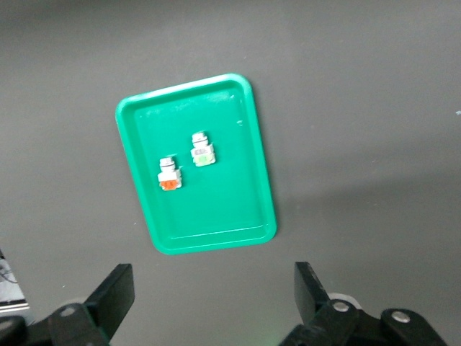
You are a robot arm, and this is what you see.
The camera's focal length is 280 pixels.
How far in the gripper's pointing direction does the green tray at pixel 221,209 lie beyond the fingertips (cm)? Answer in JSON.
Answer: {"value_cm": 41.8}
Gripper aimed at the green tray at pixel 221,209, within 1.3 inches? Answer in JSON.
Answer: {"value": false}
